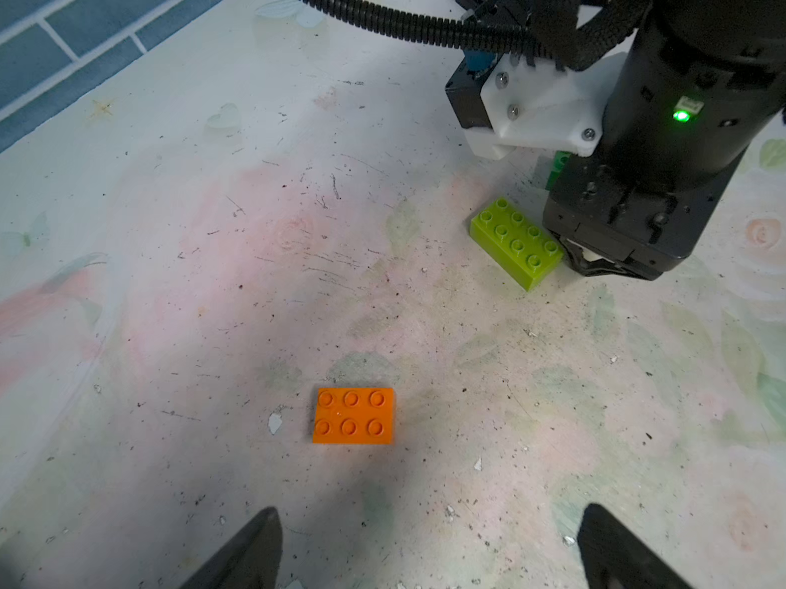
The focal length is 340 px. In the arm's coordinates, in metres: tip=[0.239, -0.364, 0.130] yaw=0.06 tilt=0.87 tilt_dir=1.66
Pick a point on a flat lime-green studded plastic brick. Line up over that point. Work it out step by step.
Flat lime-green studded plastic brick: at (516, 247)
Where the gripper would land: (436, 489)
Gap right in the image ≈ 0.057 m
Gap up in the image ≈ 0.143 m
Image right, in the arm's axes = (cos(yaw), sin(yaw)) = (cos(0.06), sin(0.06)) = (0.998, 0.060)
Image up, in the arm's axes = (-sin(yaw), cos(yaw)) = (-0.060, 0.998)
Move = gap right × image right + gap up × image up = 0.057 × (0.998, 0.060) + 0.143 × (-0.060, 0.998) = (0.048, 0.146) m
Target = tip + move = (0.239, -0.364) + (0.048, 0.146) = (0.287, -0.218) m
Length of the move = √(0.048² + 0.146²) = 0.154 m
Lined up already (within 0.02 m)? 0.154 ≥ 0.02, so no
